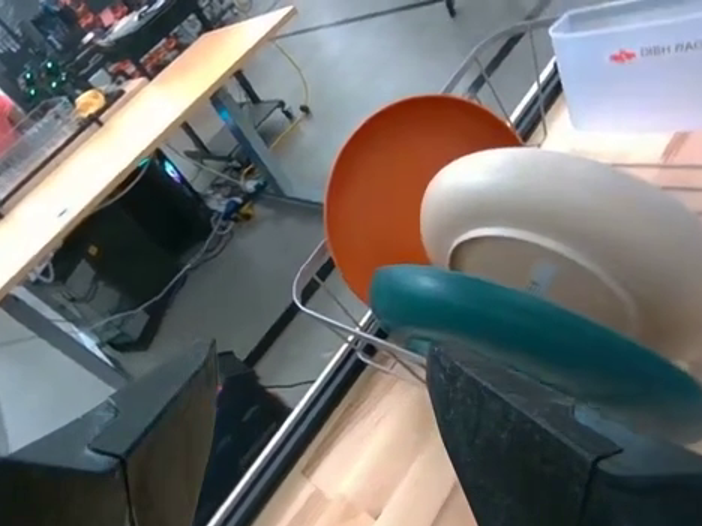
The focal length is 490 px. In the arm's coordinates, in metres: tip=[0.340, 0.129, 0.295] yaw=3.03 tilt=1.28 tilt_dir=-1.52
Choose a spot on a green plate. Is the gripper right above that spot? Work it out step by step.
Green plate: at (548, 337)
Going straight down, the gripper lands: below the image
Offset right in the image ~ 0.060 m
Offset up in the image ~ 0.075 m
Image right, in the arm's axes = (cos(yaw), sin(yaw)) = (cos(3.03), sin(3.03)) = (-0.994, 0.111)
Image up, in the arm's axes = (-sin(yaw), cos(yaw)) = (-0.111, -0.994)
Move = offset right * image right + offset up * image up = 0.060 * (-0.994, 0.111) + 0.075 * (-0.111, -0.994) = (-0.068, -0.068) m
New position = tip + move = (0.340, 0.129) + (-0.068, -0.068) = (0.272, 0.061) m
Distance to move = sqrt((-0.068)**2 + (-0.068)**2) = 0.096 m
Lined up (within 0.02 m)? 0.096 >= 0.02, so no
